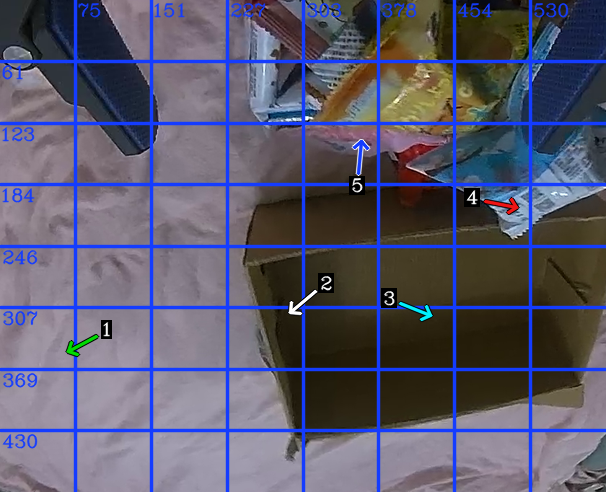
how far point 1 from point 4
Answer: ~47.7 centimetres
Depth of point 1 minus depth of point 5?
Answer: ~17.2 centimetres
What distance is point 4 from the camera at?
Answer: ~20.1 centimetres
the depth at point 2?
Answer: ~42.4 centimetres
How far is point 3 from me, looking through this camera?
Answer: ~42.9 centimetres
